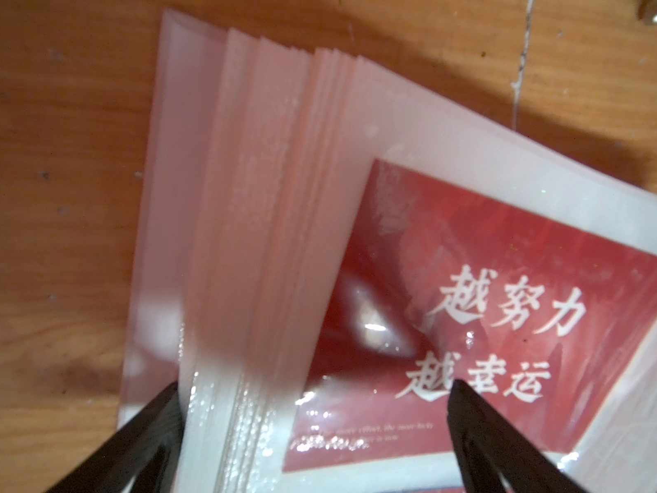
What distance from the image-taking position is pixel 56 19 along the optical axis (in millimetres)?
58

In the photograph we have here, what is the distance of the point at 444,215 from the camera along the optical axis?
0.316ft

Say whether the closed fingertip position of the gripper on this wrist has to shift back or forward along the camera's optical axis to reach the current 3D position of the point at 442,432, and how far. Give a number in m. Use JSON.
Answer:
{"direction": "forward", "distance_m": 0.025}

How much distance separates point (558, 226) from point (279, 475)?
0.14 metres

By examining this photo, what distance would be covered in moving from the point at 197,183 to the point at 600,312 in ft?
0.56

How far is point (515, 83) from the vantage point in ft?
0.32

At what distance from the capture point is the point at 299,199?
8.0 centimetres

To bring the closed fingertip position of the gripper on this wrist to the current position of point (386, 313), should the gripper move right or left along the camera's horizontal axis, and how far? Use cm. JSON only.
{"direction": "right", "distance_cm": 2.5}

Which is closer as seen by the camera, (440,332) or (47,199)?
(47,199)

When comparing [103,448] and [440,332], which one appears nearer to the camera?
[103,448]

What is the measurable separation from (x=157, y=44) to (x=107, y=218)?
0.146 ft

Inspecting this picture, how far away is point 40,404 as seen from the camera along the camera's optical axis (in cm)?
8.2

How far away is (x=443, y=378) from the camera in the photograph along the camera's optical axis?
0.11m

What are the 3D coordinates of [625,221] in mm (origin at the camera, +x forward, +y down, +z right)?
(115, -9, 116)

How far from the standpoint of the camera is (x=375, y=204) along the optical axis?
0.288 feet

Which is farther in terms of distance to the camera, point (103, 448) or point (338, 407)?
point (338, 407)

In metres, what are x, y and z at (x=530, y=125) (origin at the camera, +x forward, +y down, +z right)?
(0.104, -0.041, 0.073)

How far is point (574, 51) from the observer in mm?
101

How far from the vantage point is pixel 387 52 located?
0.269 ft

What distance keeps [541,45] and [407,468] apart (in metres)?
0.16

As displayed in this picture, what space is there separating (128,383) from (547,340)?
16.3 centimetres

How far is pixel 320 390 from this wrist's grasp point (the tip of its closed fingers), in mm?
4

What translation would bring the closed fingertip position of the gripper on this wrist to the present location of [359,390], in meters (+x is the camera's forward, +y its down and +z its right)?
(0.009, 0.001, 0.017)

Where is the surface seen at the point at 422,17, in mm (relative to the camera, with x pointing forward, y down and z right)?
(82, -63, 28)
